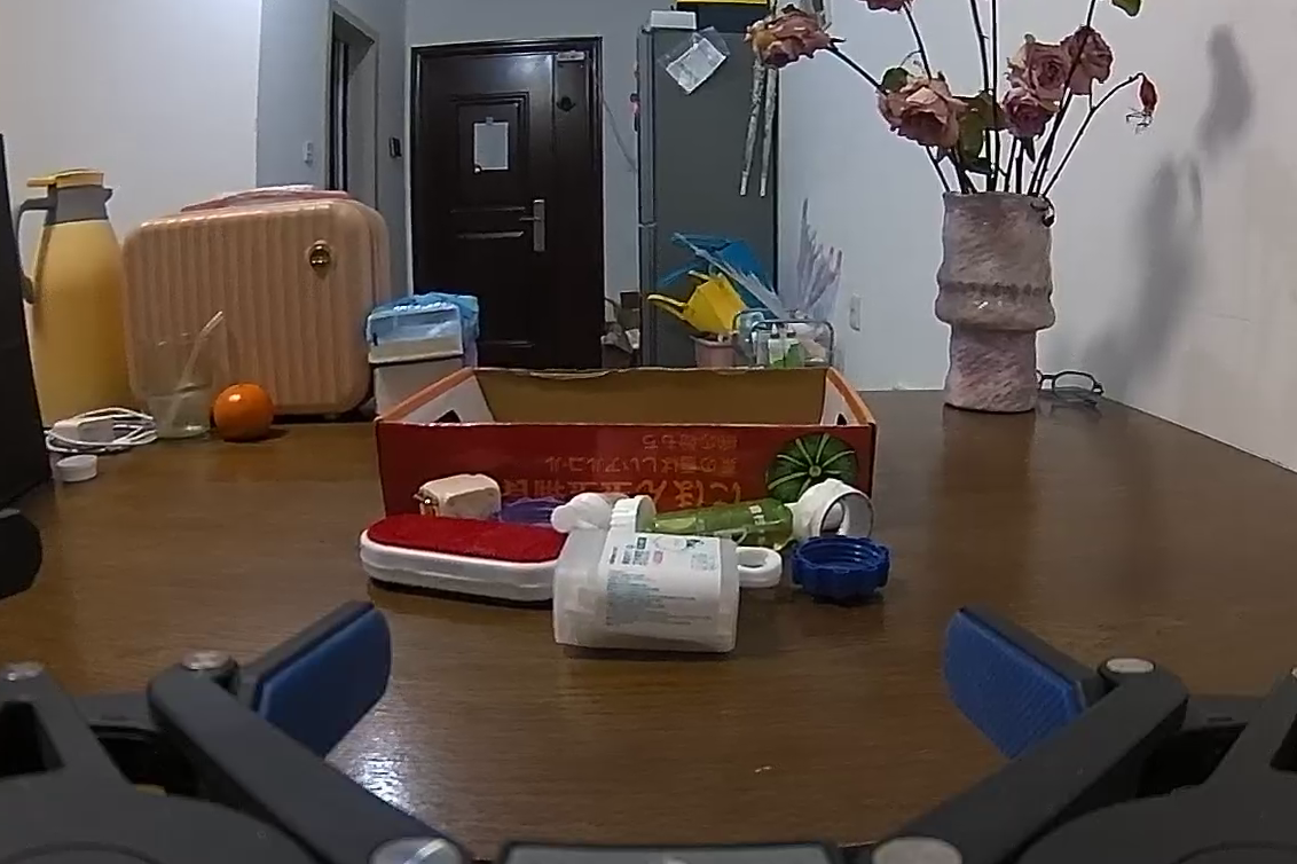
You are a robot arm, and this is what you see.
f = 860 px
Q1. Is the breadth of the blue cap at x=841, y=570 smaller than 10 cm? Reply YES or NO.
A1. YES

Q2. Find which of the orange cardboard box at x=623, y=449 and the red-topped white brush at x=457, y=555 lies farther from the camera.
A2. Farther: the orange cardboard box

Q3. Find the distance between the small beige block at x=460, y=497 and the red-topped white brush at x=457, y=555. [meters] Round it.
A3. ~0.07 m

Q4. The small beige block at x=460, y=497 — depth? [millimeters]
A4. Close to 496 mm.

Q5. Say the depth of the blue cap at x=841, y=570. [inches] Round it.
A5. That's 17 in.

